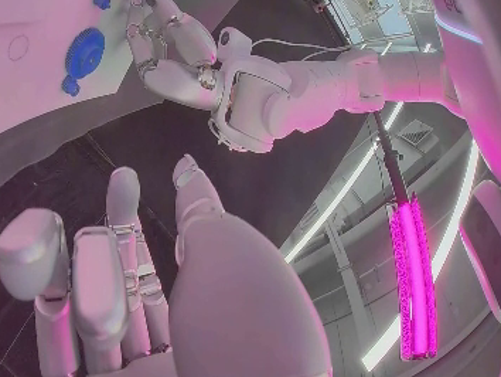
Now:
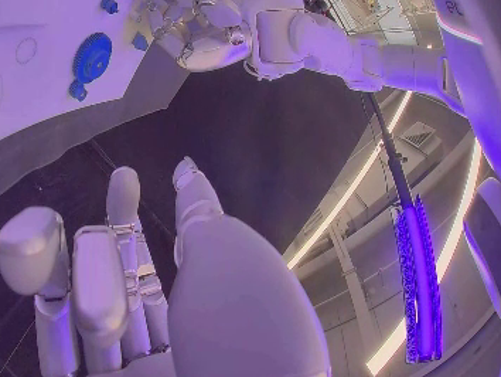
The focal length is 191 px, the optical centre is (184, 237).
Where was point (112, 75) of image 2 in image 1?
[105, 71]
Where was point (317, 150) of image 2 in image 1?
[314, 146]
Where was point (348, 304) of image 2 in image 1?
[344, 299]
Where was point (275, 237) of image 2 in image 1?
[272, 233]
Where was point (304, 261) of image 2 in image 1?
[300, 257]
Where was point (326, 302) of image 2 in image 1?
[321, 298]
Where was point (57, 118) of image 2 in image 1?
[50, 114]
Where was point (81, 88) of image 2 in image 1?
[74, 84]
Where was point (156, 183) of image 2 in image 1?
[152, 178]
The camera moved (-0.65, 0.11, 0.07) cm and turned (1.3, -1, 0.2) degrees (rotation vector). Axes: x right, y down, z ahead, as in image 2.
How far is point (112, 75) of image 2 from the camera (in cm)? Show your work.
Match in image 1: (105, 71)
Lens distortion: too large to triangulate
Estimated depth: about 28.0 cm
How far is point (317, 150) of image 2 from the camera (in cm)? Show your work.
Match in image 1: (314, 146)
Lens distortion: too large to triangulate
Estimated depth: about 105.1 cm
